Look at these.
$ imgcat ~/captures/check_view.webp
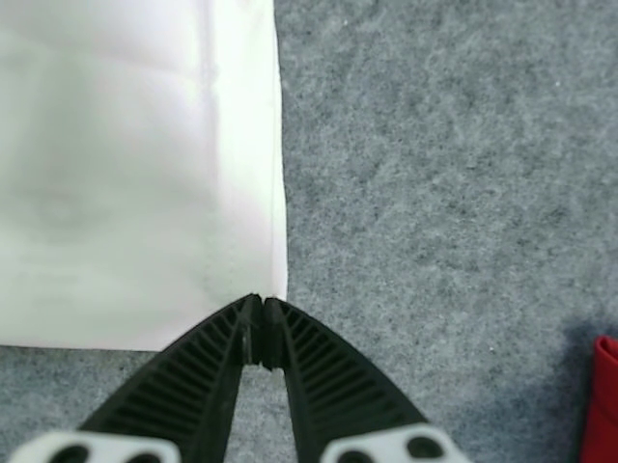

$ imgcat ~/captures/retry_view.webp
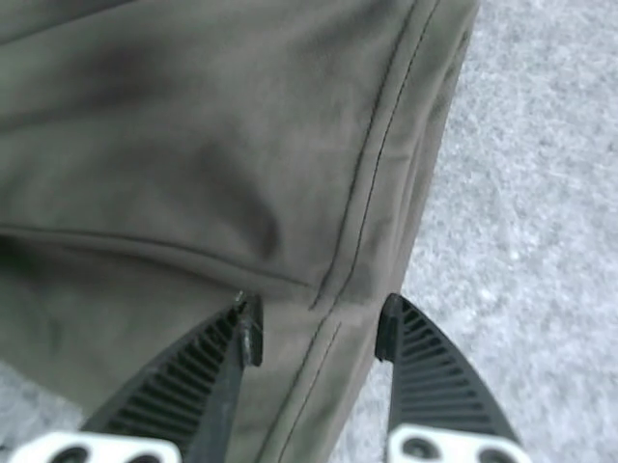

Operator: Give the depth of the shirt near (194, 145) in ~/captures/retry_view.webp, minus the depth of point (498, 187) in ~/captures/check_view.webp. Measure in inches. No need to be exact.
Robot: 1 inch.
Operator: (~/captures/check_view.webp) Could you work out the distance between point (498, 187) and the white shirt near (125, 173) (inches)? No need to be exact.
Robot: Approximately 5 inches.
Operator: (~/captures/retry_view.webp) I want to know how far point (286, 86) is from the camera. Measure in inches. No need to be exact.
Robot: Approximately 6 inches.
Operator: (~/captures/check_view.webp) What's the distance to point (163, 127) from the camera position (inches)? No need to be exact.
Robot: Approximately 5 inches.
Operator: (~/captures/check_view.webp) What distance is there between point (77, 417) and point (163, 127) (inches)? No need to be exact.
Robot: Approximately 4 inches.
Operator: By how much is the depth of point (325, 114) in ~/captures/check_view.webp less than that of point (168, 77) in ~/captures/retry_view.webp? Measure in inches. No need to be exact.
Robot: 1 inch.
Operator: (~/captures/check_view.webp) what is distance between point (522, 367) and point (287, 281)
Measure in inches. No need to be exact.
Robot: Approximately 3 inches.
